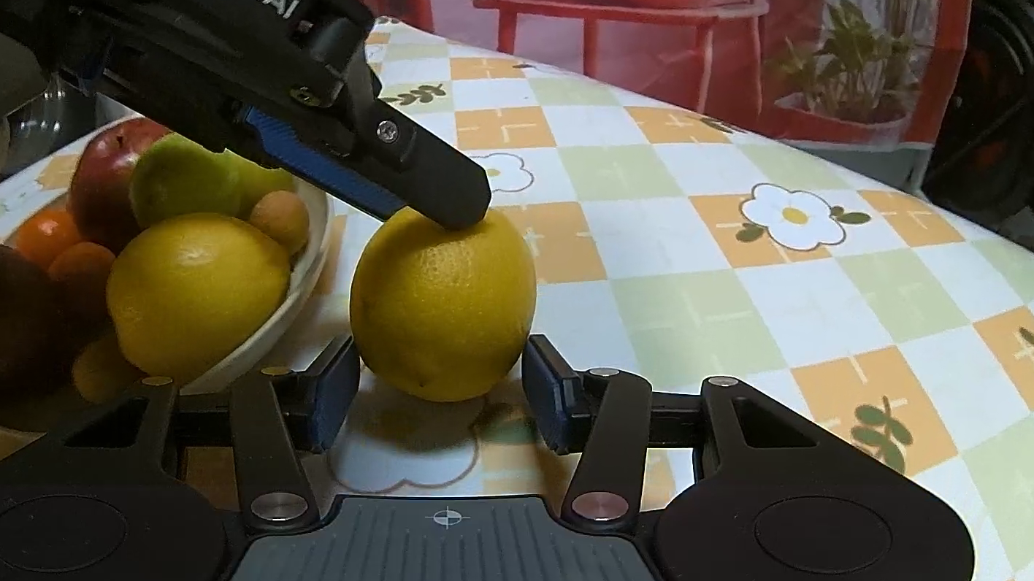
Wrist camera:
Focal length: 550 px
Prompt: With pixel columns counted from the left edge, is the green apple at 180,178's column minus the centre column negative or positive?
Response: Negative

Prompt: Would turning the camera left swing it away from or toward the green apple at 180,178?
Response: Toward

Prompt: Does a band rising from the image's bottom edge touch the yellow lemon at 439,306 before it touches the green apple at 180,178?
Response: Yes

